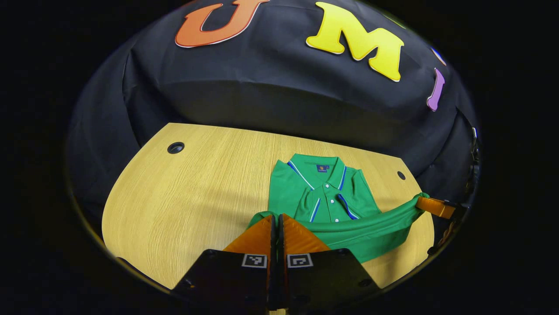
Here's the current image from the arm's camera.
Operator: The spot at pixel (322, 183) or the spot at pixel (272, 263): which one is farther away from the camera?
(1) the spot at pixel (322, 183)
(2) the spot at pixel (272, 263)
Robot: 1
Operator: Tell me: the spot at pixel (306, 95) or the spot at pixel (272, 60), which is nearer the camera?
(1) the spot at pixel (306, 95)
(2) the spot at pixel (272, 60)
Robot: 2
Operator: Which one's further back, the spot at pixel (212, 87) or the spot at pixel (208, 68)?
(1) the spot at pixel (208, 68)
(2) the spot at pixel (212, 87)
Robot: 2
